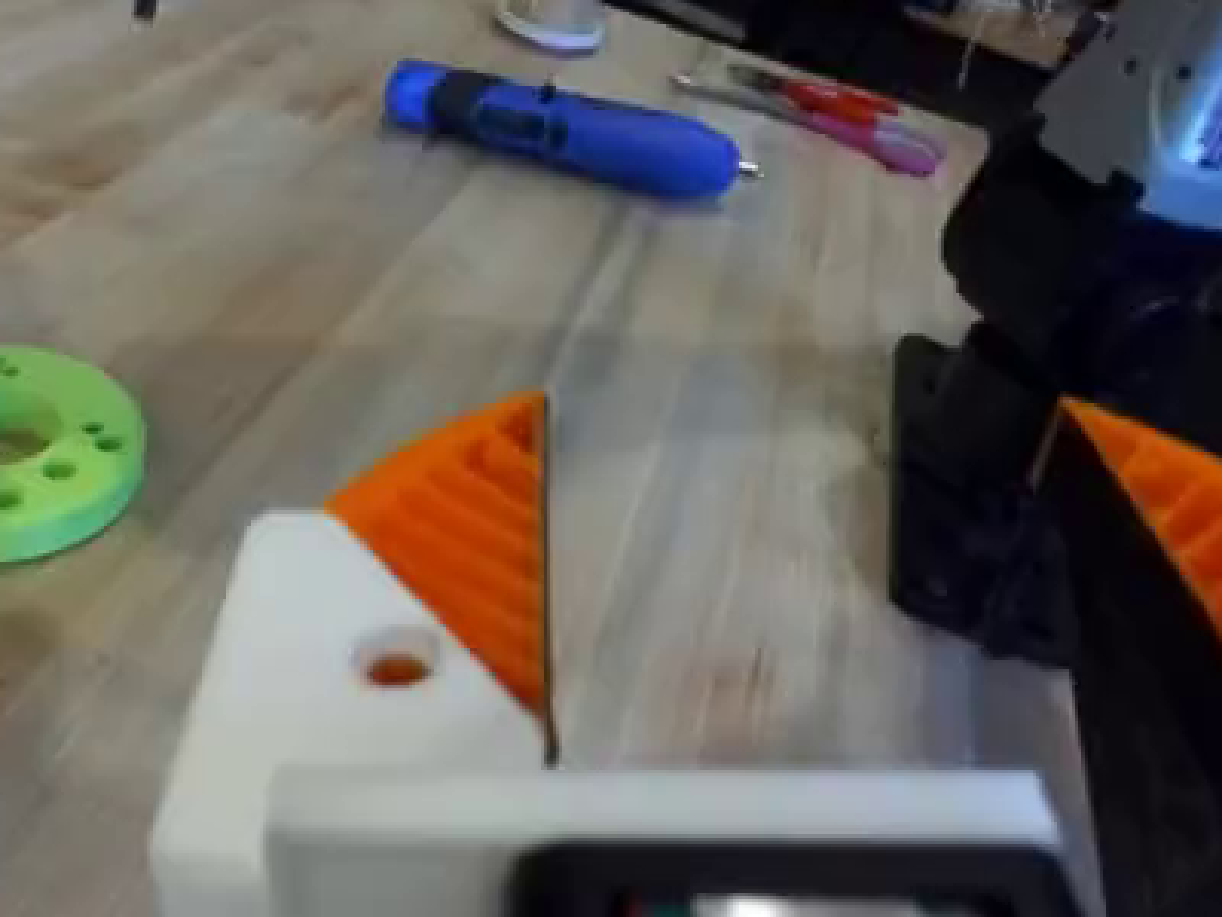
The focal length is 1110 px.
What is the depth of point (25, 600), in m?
0.330
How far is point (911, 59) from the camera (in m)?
1.996
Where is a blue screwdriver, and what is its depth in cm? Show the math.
Location: (627, 148)
Edges: (562, 170), (578, 95)
Size in pixels = √((578 - 562)² + (170 - 95)²) = 77 px
Actual size ≈ 4.3 cm
Distance = focal length × actual size / size in pixels = 1110 × 4.3 / 77 = 62.0 cm
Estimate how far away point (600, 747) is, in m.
0.337
